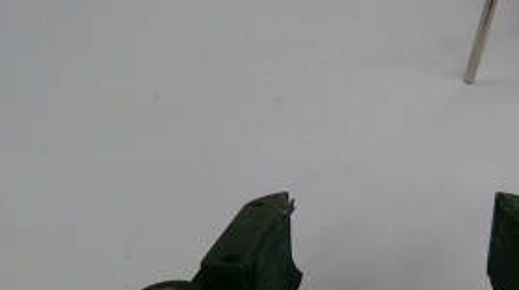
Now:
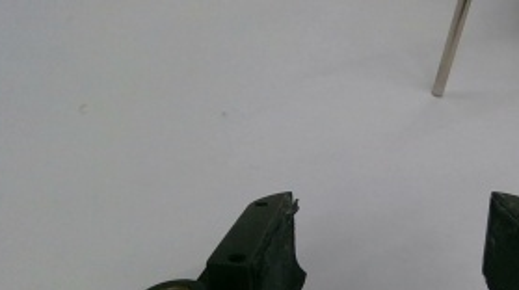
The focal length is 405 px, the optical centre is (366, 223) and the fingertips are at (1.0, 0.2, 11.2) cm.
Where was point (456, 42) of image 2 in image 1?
[485, 36]
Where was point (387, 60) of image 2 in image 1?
[421, 52]
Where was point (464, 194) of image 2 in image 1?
[483, 184]
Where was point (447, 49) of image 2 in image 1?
[477, 42]
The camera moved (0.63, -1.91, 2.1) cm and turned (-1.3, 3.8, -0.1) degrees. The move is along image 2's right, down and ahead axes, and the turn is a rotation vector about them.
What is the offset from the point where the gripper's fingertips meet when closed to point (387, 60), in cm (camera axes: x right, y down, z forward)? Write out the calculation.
In image 1: (421, 52)
Lens distortion: small
Corrected for the turn = (421, 52) rotated by (1.3, -3.8, 0.1) degrees = (395, 42)
Disparity in y = 42 - 60 = -18 px
Pixels from centre = 42 - 223 = -181 px
Depth = (focal length × move down - pixels from centre × move ahead) / disparity = (405 × (-1.91) - (-181) × 2.1) / (-18) = (-773.55 - (-380.1)) / (-18) = -393.45 / (-18) = 21.9 cm
Right of the camera = (x - centre x) × depth / focal length = (387 - 366) × 21.9 / 405 = 1.1 cm
Down from the camera = (y - centre y) × depth / focal length = (60 - 223) × 21.9 / 405 = -8.8 cm
Offset = (right, down, depth) - fingertips = (1.1, -8.8, 21.9) - (1.0, 0.2, 11.2) = (0.1, -9.0, 10.7) cm
Would the fingertips close on that exact spot? no
